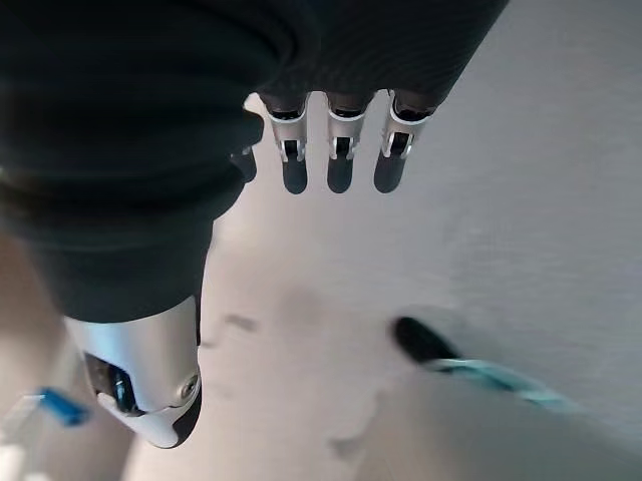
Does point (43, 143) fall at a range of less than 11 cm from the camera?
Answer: Yes
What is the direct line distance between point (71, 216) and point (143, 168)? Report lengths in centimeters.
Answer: They're about 1.7 cm apart.
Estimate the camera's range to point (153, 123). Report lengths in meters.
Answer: Around 0.060 m.
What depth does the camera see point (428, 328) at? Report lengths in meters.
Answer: The camera is 0.581 m from point (428, 328).
